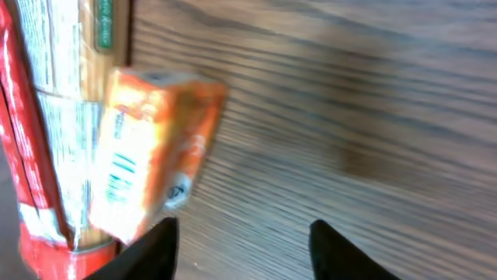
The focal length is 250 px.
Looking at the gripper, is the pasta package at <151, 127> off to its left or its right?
From what I can see, left.
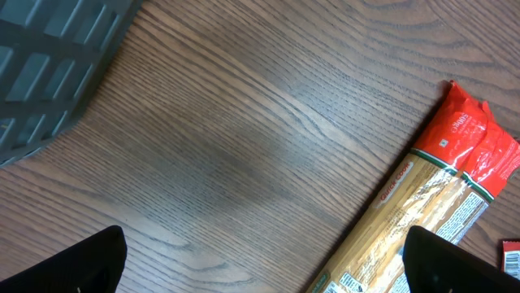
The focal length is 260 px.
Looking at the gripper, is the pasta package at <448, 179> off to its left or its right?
From what I can see, right.
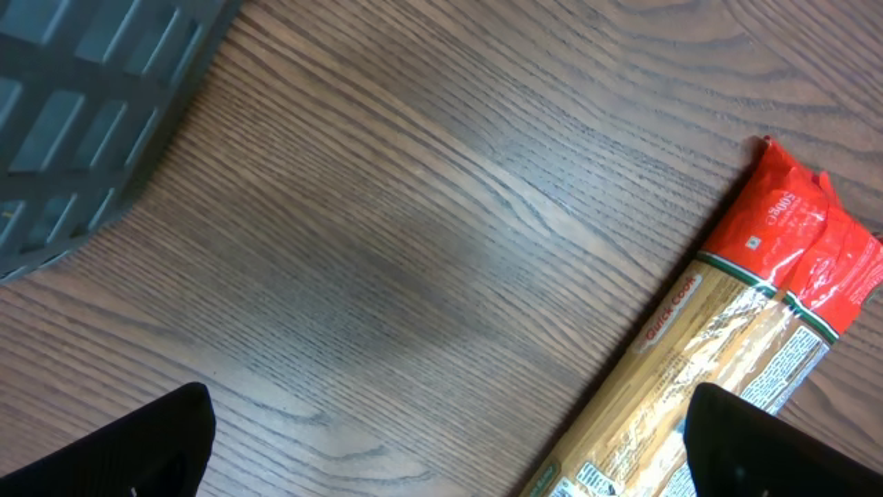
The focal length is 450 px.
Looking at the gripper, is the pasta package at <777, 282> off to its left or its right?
From what I can see, right.
